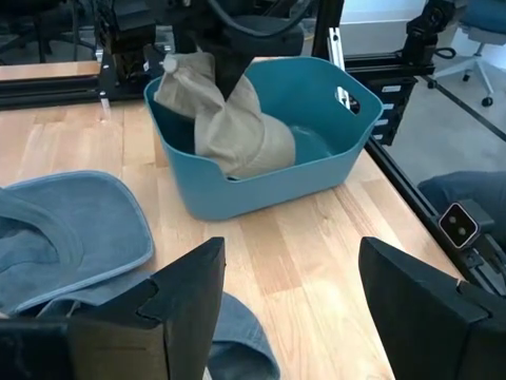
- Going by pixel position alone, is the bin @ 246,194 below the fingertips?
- no
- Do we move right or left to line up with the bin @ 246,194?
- left
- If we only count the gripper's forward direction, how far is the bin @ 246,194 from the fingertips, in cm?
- about 29.5 centimeters
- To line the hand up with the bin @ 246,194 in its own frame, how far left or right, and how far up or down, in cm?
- left 3.4 centimeters / down 8.8 centimeters
